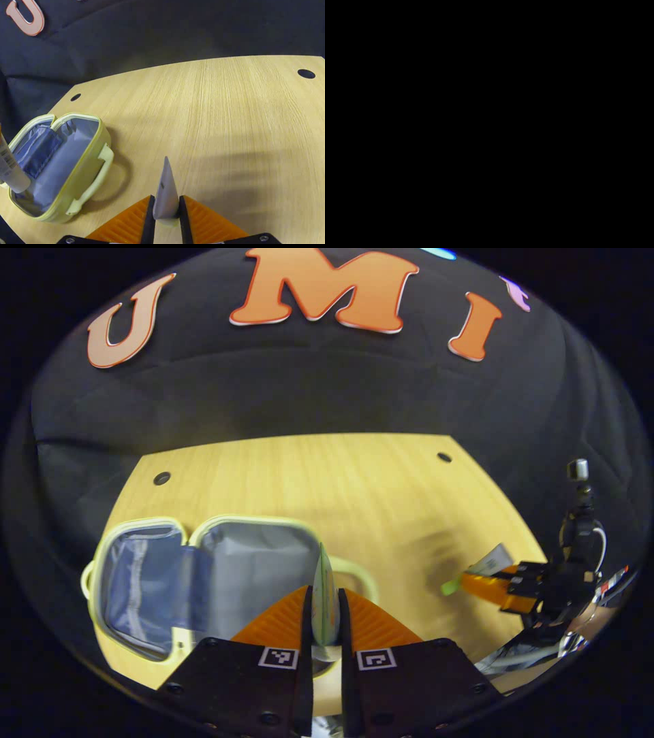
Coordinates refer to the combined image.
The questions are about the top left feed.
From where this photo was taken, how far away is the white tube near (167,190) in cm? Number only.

12.2

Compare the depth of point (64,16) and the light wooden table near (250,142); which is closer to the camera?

light wooden table near (250,142)

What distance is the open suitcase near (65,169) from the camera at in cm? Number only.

36.1

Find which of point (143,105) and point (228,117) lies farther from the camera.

point (143,105)

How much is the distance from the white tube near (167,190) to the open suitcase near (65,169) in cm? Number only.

34.6

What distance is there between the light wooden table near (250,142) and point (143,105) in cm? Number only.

29.1

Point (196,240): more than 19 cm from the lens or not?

no

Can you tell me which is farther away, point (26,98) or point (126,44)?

point (26,98)

